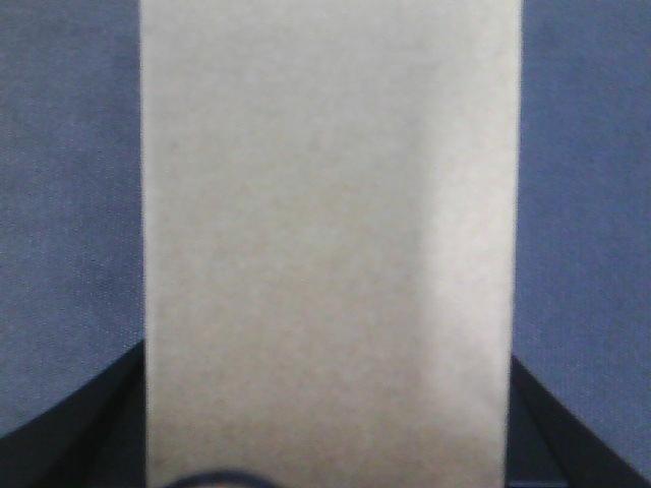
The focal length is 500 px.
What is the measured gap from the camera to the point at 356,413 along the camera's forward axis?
73 millimetres

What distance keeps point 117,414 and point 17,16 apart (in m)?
0.283

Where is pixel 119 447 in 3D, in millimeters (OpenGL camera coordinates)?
(-31, -35, -79)

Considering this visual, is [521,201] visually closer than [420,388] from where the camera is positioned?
No

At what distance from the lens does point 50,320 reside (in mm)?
274

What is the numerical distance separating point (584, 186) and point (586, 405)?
113mm

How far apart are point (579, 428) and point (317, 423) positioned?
3.9 cm

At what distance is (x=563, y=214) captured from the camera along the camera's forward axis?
0.881ft

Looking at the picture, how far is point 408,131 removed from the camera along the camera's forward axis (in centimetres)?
7.2

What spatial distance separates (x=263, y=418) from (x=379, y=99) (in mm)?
48

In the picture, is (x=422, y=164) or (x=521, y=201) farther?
(x=521, y=201)

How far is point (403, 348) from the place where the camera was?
0.073m

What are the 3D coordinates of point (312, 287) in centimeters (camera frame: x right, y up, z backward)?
(-0.1, -0.9, -7.3)

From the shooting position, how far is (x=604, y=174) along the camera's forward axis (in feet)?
0.881

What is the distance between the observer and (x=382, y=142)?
0.072 meters

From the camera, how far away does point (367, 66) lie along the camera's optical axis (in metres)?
0.072

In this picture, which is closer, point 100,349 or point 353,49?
point 353,49

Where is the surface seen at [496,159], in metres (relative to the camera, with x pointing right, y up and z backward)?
(0.026, 0.009, -0.074)

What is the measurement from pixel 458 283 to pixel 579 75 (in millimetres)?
246

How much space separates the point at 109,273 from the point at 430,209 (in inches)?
9.43

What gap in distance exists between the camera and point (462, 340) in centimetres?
7.4
